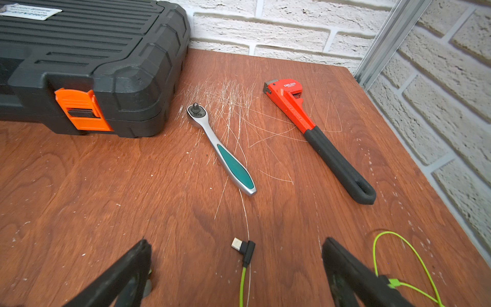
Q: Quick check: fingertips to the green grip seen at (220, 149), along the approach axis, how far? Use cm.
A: Something like 12.5 centimetres.
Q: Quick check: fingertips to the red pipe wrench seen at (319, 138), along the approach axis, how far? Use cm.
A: Something like 15.8 centimetres.
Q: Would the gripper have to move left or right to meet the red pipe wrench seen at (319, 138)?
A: Right!
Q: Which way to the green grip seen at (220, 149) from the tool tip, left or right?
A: Left.
